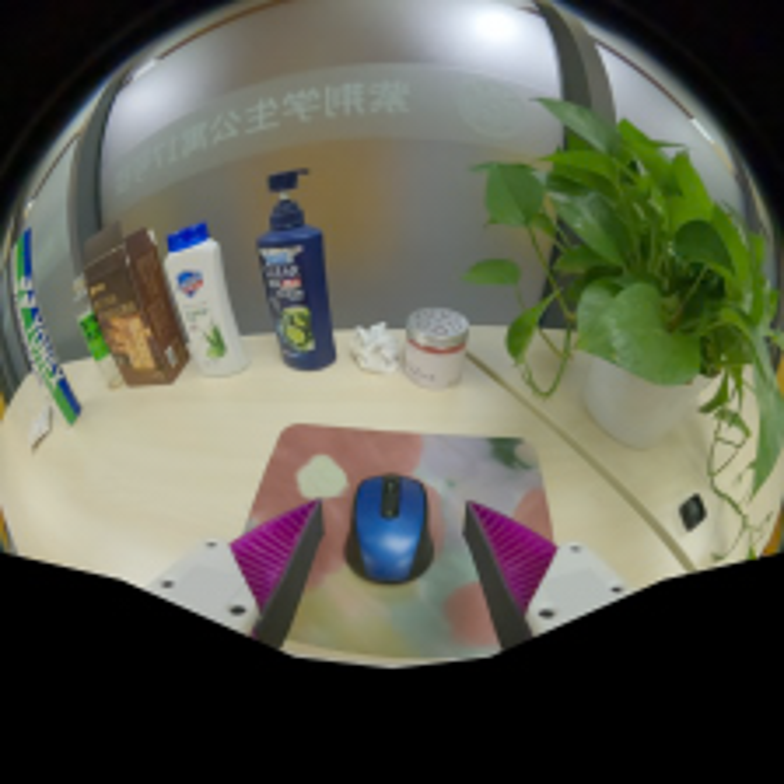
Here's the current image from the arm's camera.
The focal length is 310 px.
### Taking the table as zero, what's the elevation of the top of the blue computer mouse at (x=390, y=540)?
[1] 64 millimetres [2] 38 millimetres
[2] 38 millimetres

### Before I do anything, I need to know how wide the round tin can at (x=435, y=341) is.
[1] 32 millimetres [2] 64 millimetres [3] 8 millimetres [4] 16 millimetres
[2] 64 millimetres

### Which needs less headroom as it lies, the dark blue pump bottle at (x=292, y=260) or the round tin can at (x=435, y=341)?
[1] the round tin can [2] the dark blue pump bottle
[1] the round tin can

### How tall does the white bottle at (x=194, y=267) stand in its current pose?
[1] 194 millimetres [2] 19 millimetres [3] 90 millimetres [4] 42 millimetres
[1] 194 millimetres

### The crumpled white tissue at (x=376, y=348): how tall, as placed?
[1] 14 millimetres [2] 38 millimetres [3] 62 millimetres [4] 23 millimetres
[2] 38 millimetres

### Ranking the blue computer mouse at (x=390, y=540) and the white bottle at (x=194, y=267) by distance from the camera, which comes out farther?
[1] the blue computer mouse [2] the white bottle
[2] the white bottle

